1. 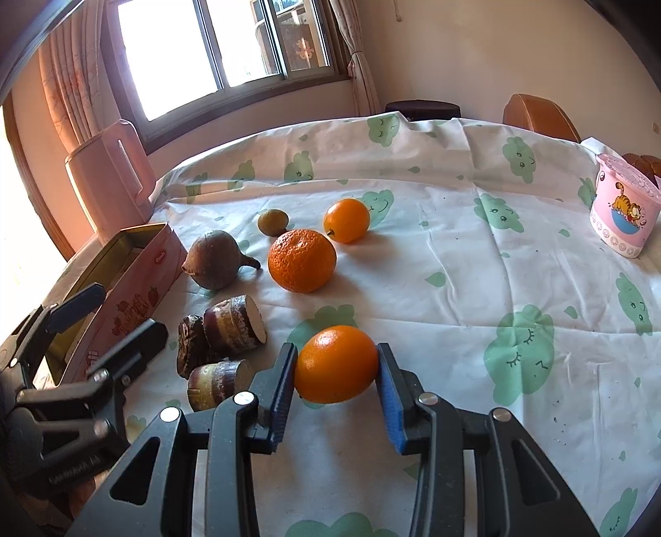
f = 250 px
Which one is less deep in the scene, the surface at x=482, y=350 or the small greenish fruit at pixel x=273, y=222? the surface at x=482, y=350
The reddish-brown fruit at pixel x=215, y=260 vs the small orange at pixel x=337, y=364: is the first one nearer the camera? no
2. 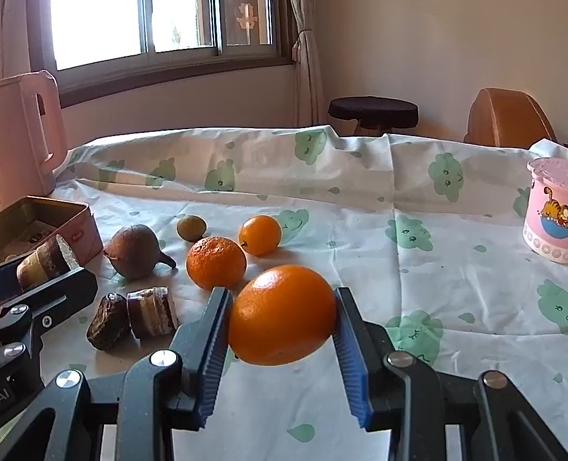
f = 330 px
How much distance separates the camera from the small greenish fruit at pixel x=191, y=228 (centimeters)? 31.2 cm
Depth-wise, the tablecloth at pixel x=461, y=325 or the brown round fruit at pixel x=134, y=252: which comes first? the tablecloth
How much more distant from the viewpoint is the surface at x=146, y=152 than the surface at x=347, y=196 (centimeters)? 8.3 cm
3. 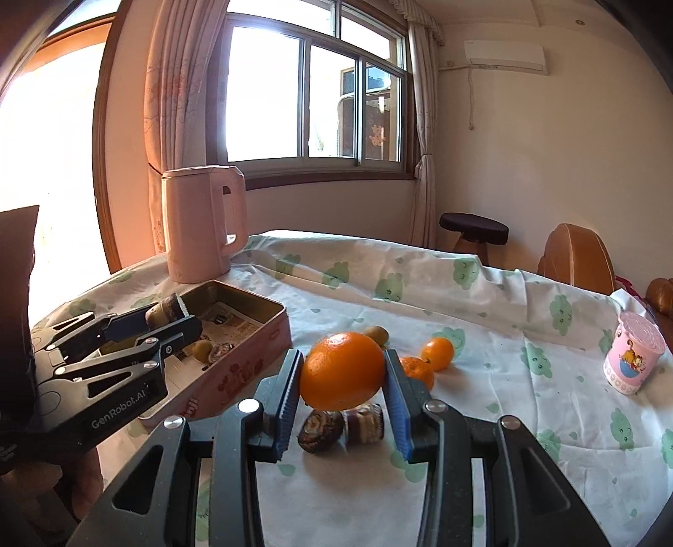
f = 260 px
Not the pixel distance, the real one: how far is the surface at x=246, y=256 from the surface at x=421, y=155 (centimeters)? 210.6 cm
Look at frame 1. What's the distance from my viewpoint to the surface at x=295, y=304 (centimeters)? 17.1 cm
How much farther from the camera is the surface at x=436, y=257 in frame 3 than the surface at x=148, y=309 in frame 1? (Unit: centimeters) 20.1 cm
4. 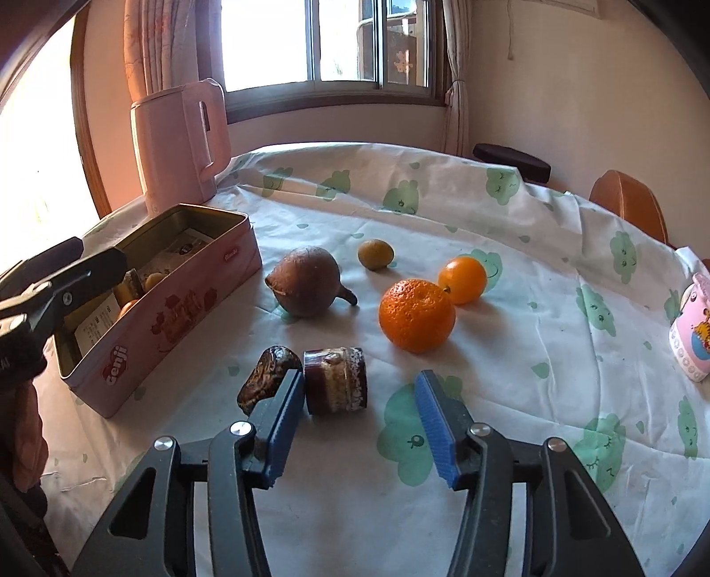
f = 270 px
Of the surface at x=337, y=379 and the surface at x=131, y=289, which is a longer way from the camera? the surface at x=131, y=289
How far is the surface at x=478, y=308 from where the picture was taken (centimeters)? 19.1 cm
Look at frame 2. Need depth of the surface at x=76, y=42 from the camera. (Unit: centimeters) 101.7 cm
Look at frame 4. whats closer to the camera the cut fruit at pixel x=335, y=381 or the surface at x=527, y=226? the cut fruit at pixel x=335, y=381
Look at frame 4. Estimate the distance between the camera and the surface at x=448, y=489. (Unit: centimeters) 10.4 cm
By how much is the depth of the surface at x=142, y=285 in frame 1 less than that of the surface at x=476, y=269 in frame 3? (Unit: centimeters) 18.0 cm
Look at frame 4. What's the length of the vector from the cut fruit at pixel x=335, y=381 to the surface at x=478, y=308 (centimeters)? 12.6 cm
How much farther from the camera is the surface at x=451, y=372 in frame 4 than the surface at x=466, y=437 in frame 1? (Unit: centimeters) 9.2 cm
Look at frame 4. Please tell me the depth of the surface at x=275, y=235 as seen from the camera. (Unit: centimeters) 27.3 cm
